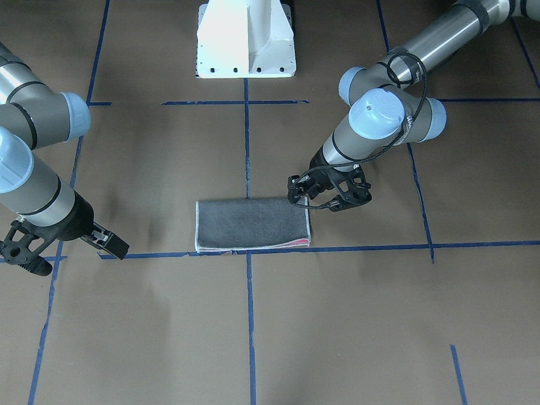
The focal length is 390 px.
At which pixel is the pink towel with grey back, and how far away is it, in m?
(222, 225), 0.846 m
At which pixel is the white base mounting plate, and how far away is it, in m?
(235, 38), 0.999 m
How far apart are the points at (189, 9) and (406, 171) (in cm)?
76.8
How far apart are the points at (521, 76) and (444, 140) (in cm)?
33.5
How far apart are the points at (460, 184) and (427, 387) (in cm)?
46.3
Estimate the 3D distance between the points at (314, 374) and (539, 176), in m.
0.720
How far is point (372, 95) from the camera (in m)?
0.599
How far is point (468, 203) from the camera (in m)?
0.906
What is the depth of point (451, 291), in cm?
81.7
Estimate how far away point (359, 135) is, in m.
0.624
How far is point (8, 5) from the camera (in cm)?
109.6
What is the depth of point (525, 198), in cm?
92.2
